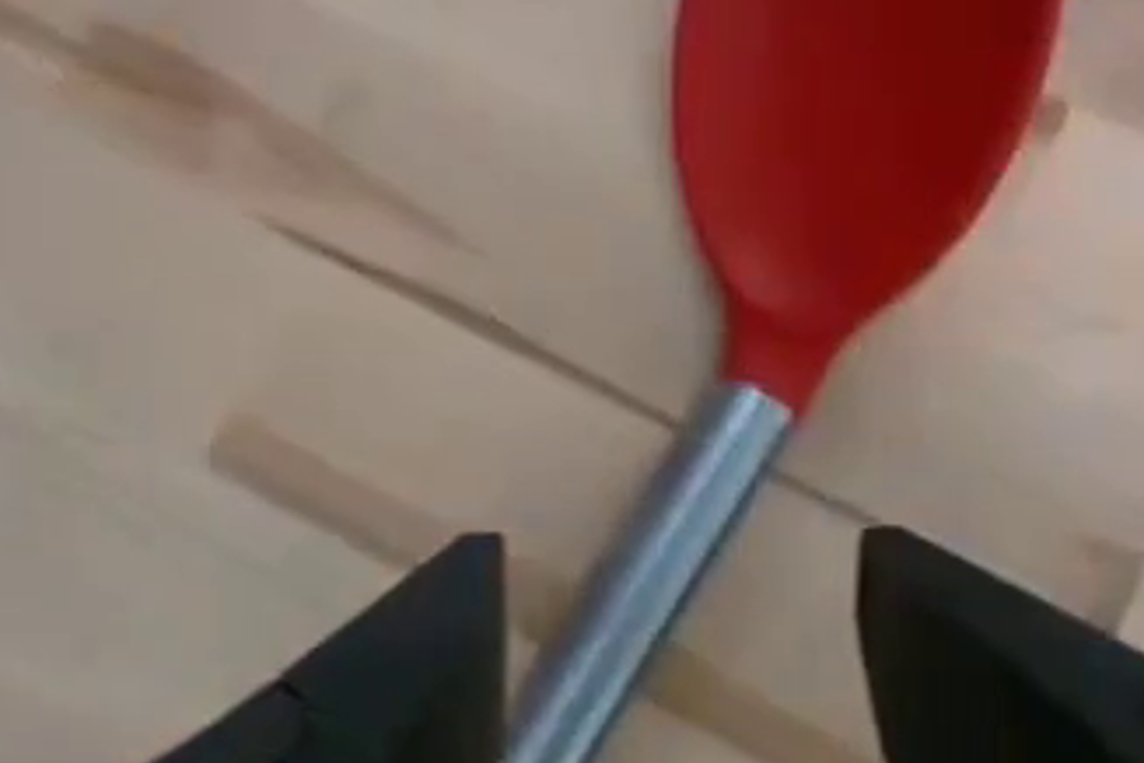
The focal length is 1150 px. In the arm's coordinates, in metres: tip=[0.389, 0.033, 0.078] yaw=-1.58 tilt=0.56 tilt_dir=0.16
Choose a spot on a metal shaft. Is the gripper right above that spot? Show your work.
Metal shaft: pixel (697, 491)
Spot straight below the gripper: (712, 601)
Gap right in the image ≈ -0.002 m
Gap up in the image ≈ 0.018 m
Image right, in the arm's axes = (cos(yaw), sin(yaw)) = (cos(-1.58), sin(-1.58)) = (-0.009, -1.000)
Image up, in the arm's axes = (-sin(yaw), cos(yaw)) = (1.000, -0.009)
Move = gap right * image right + gap up * image up = -0.002 * (-0.009, -1.000) + 0.018 * (1.000, -0.009) = (0.018, 0.002) m
New position = tip + move = (0.389, 0.033) + (0.018, 0.002) = (0.407, 0.035) m
Length of the move = sqrt(0.018^2 + 0.002^2) = 0.018 m
Lined up (within 0.02 m)? 0.018 < 0.02, so yes
